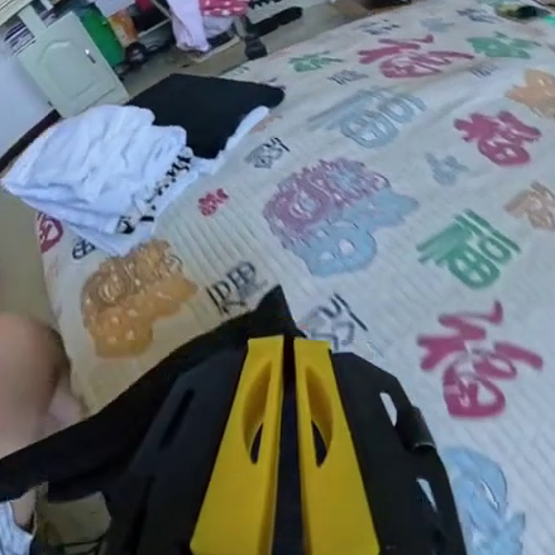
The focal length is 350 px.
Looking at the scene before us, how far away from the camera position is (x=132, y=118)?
1.483 feet

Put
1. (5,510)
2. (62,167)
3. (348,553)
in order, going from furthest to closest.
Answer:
(62,167) > (5,510) > (348,553)

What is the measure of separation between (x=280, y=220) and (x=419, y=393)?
261 mm

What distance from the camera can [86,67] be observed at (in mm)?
1604

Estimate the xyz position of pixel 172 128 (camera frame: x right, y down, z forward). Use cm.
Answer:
(-14.7, -21.5, 47.8)

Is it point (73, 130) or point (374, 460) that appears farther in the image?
point (73, 130)

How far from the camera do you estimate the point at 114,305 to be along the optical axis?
17.67 inches

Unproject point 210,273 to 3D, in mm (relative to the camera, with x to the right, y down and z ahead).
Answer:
(-82, -6, 432)

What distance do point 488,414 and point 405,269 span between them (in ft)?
0.55

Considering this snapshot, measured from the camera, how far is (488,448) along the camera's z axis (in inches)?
9.67

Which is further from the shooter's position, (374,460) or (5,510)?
(5,510)

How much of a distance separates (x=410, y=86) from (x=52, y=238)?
0.65 meters

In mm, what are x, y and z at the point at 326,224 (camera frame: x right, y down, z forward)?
(57, -63, 416)

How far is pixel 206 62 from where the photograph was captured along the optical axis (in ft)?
6.31

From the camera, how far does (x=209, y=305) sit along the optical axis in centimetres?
40.6

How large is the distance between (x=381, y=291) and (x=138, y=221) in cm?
34.3

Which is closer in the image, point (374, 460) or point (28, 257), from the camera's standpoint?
point (374, 460)

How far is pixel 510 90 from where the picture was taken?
0.48 m

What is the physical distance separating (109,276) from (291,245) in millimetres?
266

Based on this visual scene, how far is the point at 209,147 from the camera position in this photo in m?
0.52

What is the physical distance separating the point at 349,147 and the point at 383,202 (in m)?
0.12

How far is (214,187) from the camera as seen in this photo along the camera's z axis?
0.51m

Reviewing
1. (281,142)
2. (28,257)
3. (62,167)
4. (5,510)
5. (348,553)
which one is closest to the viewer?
(348,553)
